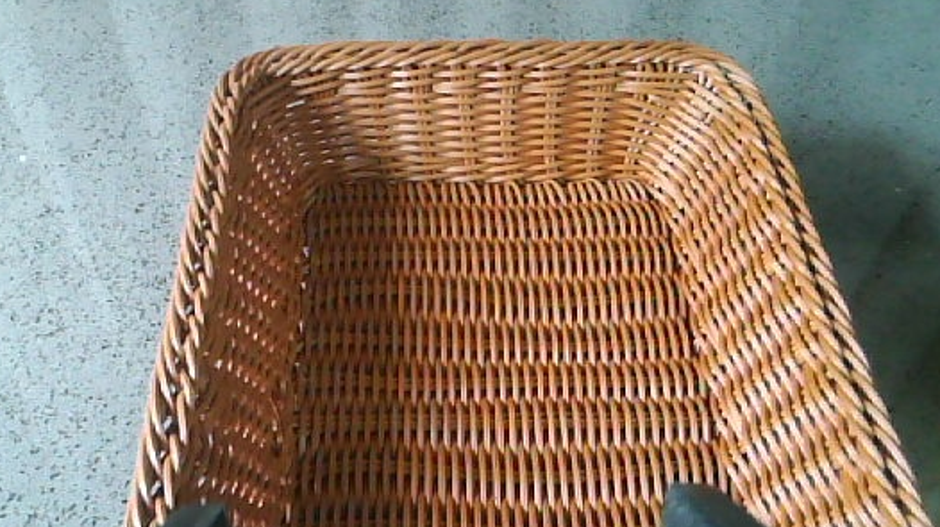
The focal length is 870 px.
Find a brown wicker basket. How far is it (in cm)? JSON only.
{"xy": [467, 59], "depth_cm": 40.3}
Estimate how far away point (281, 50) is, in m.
0.402
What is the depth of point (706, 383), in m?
0.363
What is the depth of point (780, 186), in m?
0.355
